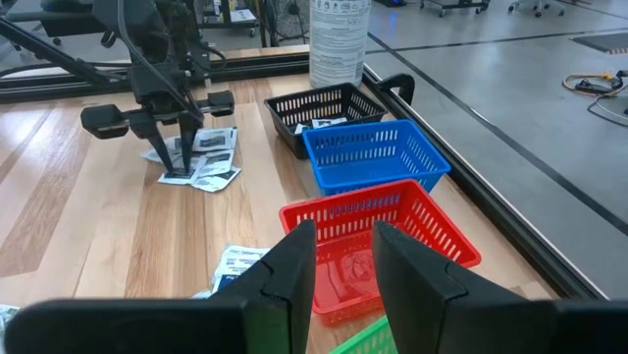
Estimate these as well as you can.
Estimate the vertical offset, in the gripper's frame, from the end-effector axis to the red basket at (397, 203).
0.094 m down
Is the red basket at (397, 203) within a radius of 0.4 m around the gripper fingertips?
yep
